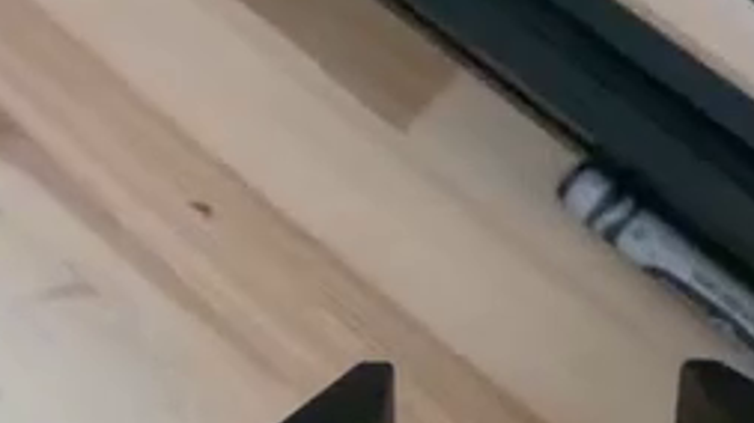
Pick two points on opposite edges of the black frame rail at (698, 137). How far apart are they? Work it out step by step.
Real size ≈ 2.0 cm
Edge pixels: (656, 196), (733, 90)
Apparent size = √((733 − 656)² + (196 − 90)²) = 131 px
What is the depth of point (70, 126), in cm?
18.1
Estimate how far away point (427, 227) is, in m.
0.168
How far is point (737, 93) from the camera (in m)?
0.147
